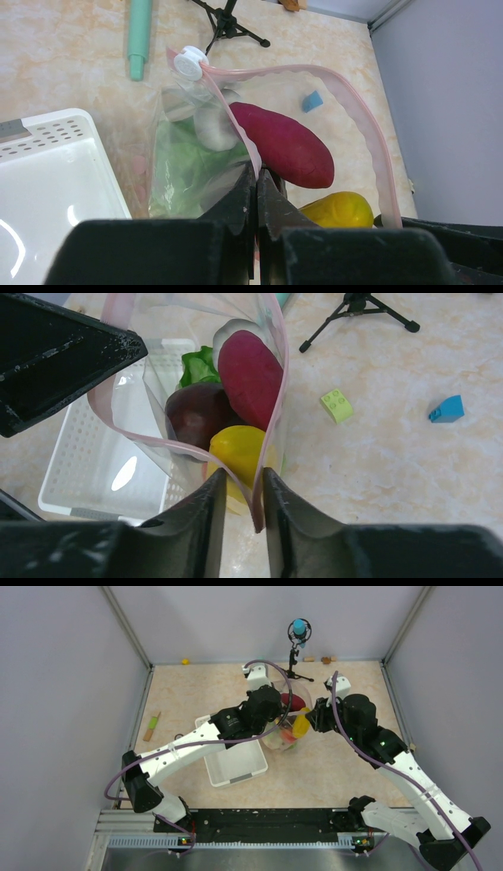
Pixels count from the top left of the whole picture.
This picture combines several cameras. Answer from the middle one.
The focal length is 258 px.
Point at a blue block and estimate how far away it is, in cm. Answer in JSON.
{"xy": [448, 408], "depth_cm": 36.4}
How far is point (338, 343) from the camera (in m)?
0.460
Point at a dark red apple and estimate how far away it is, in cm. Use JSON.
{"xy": [198, 412], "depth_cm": 18.9}
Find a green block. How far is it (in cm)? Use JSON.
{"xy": [336, 405], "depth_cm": 40.5}
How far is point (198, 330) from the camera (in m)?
0.524
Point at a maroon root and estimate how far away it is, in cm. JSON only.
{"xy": [250, 376], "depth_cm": 18.0}
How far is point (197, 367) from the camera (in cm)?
25.2
